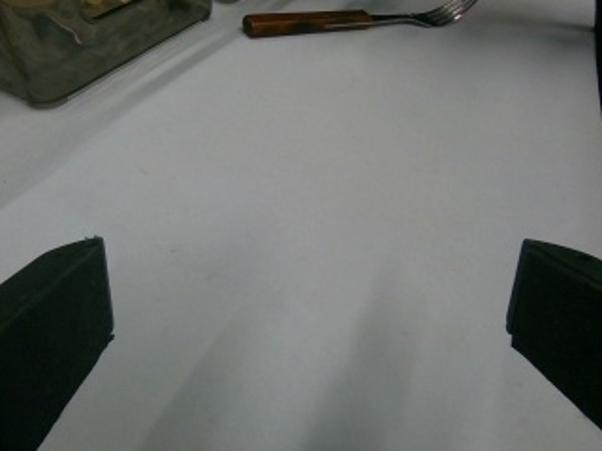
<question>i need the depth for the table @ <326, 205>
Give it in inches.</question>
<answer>7.3 inches.</answer>
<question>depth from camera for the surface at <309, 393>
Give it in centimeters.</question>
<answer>13.0 centimeters.</answer>
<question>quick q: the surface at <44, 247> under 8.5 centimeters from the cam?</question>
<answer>No.</answer>
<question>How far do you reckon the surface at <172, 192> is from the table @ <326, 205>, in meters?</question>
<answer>0.069 meters.</answer>
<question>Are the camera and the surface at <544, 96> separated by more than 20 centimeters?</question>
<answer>Yes.</answer>
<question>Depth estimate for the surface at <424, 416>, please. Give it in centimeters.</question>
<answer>13.3 centimeters.</answer>
